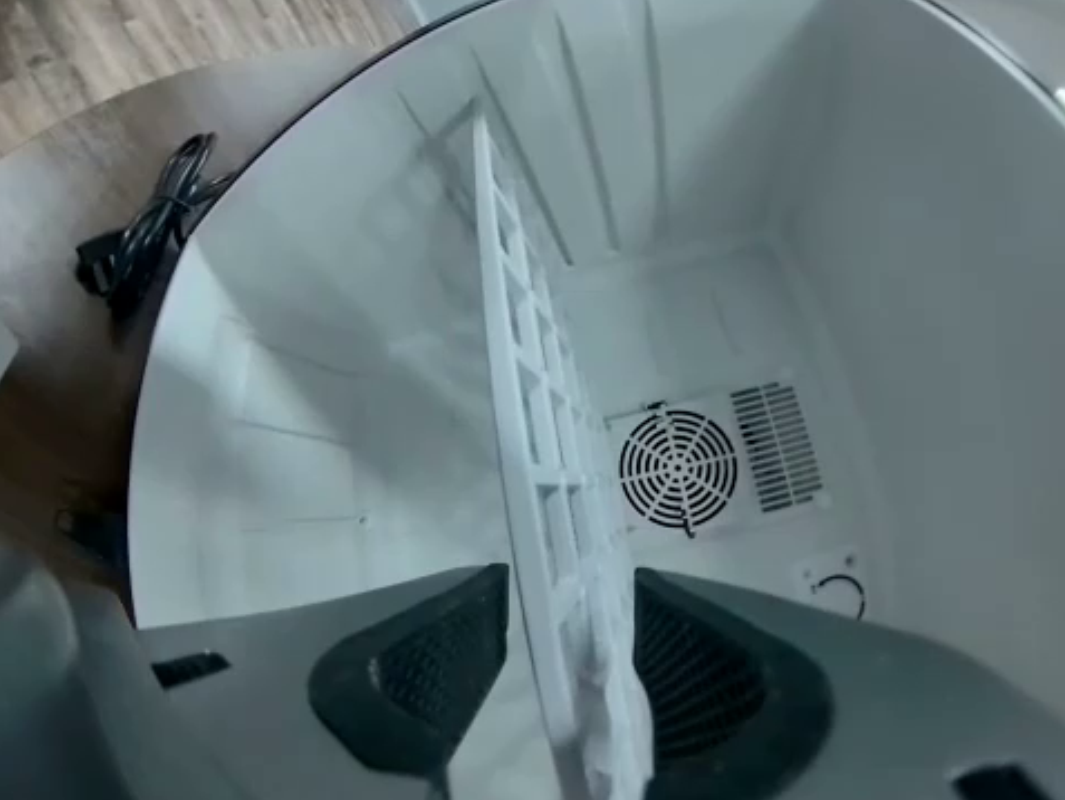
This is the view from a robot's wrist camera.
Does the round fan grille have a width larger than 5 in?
No.
